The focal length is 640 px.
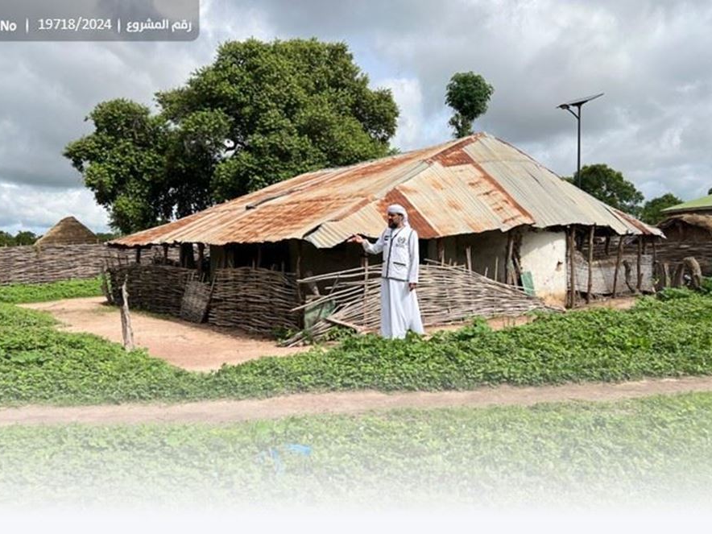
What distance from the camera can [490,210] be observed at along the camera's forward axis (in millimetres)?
13925

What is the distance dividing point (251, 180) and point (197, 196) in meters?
6.42

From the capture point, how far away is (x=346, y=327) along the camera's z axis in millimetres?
10804

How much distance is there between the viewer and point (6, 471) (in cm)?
394

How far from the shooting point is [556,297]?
51.7 feet

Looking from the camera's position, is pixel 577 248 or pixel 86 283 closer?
pixel 577 248

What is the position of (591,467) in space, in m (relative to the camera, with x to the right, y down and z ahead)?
(1.49, 1.27, 4.08)

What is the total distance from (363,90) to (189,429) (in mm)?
28232

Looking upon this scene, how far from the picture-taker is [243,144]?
27.6 metres

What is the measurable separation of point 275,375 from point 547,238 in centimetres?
1034

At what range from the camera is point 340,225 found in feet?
38.2

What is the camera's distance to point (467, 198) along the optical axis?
1418cm

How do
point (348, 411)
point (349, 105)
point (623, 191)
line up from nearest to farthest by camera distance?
point (348, 411), point (349, 105), point (623, 191)

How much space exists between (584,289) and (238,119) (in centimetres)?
1649

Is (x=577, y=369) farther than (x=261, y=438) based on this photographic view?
Yes

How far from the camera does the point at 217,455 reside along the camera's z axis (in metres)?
4.21

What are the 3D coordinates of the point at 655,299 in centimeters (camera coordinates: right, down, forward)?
(657, 71, 1425)

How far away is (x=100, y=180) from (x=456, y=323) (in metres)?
21.6

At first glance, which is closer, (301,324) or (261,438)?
(261,438)

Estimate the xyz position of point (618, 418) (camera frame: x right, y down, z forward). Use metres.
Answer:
(2.08, 1.20, 5.13)

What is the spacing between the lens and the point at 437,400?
20.6 ft

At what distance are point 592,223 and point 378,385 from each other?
10.5 metres

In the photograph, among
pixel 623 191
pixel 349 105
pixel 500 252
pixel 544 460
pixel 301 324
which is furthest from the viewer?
pixel 623 191
